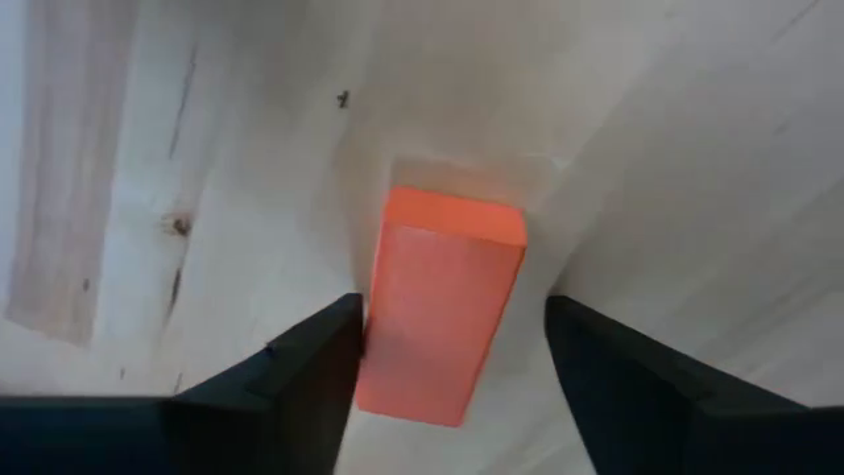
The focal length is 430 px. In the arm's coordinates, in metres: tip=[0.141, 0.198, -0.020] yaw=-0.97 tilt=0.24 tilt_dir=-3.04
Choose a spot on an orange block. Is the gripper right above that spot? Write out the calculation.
Orange block: at (452, 243)
Spot straight below the gripper: (464, 316)
Gap right in the picture ≈ -0.004 m
Gap up in the picture ≈ 0.032 m
Picture right, in the arm's axes = (cos(yaw), sin(yaw)) = (cos(-0.97), sin(-0.97)) = (0.565, -0.825)
Picture up, in the arm's axes = (-sin(yaw), cos(yaw)) = (0.825, 0.565)
Move = gap right × picture right + gap up × picture up = -0.004 × (0.565, -0.825) + 0.032 × (0.825, 0.565) = (0.024, 0.021) m
Goal = tip + move = (0.141, 0.198) + (0.024, 0.021) = (0.165, 0.219) m
Length of the move = √(0.024² + 0.021²) = 0.032 m
Lined up (within 0.02 m)? 0.032 ≥ 0.02, so no
